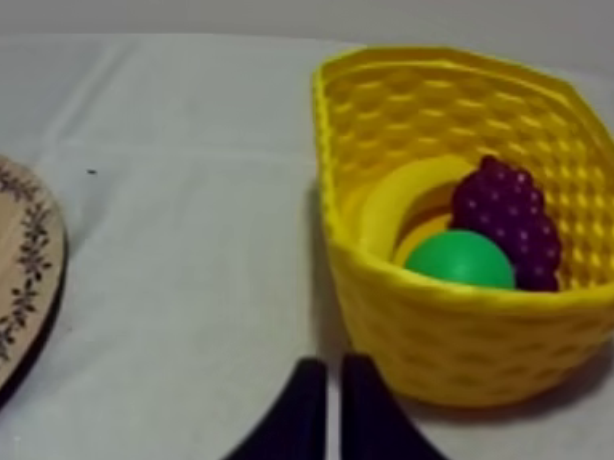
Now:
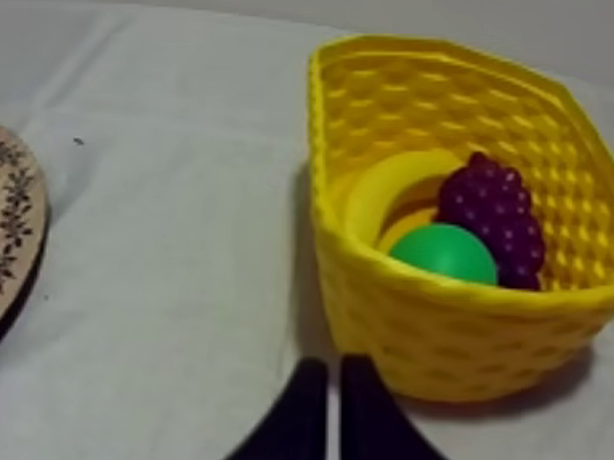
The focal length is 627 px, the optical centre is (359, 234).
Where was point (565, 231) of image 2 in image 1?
[580, 228]
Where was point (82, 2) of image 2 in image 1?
[87, 33]
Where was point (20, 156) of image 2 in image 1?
[34, 190]
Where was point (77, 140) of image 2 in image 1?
[91, 171]
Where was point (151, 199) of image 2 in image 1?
[167, 225]
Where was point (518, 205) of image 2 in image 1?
[531, 206]
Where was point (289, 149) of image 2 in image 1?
[302, 166]
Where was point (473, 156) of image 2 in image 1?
[484, 159]
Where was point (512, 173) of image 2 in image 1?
[523, 174]
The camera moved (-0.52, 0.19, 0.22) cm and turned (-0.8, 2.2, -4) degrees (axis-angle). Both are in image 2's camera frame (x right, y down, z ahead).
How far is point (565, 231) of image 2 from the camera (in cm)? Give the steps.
Same point in image 1: (580, 228)
Lens distortion: too large to triangulate
Estimated depth ≈ 37.5 cm
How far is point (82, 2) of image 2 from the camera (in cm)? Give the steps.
Same point in image 1: (87, 33)
Lens distortion: too large to triangulate
Estimated depth ≈ 59.2 cm
